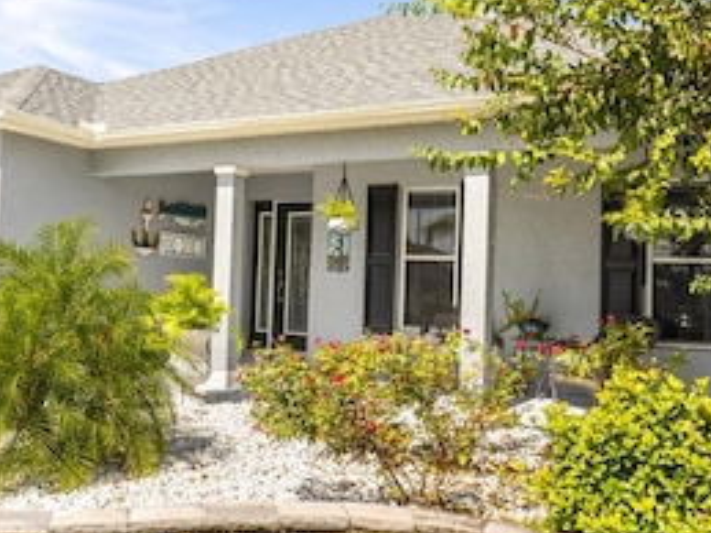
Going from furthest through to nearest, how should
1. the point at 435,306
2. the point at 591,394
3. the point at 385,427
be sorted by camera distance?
the point at 435,306
the point at 591,394
the point at 385,427

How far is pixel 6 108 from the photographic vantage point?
28.2 feet

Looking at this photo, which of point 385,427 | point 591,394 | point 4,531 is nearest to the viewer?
point 4,531

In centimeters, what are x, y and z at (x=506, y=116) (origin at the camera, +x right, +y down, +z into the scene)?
(109, -112, 566)

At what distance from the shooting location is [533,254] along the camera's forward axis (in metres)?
9.35

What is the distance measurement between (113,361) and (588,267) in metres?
5.85

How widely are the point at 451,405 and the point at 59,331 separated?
2881mm

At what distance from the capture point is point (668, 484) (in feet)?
13.7

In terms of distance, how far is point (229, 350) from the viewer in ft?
30.4

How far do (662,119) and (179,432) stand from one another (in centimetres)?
477

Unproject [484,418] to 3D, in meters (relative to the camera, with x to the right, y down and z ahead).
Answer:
(0.81, 0.99, 4.96)

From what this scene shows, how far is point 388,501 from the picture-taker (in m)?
5.05

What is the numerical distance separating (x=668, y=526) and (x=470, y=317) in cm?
413

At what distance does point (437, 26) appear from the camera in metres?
11.1

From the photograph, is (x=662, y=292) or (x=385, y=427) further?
(x=662, y=292)

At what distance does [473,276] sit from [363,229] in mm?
2525

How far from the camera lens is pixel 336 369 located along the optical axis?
211 inches

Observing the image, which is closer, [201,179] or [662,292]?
[662,292]

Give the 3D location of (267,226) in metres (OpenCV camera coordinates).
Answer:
(-1.45, -0.64, 11.74)

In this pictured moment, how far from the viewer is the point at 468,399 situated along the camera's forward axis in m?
5.07

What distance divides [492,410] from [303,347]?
6.63 meters

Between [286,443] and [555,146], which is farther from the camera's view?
[286,443]

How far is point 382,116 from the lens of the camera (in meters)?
8.19
